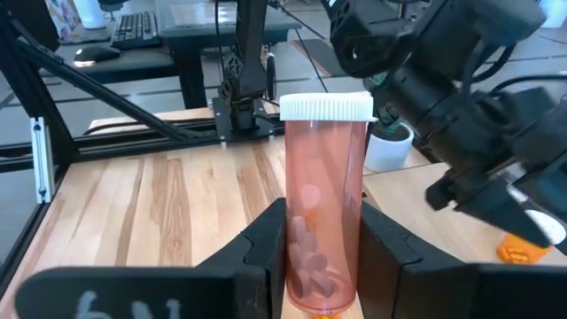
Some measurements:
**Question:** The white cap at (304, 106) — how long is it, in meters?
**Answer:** 0.026 m

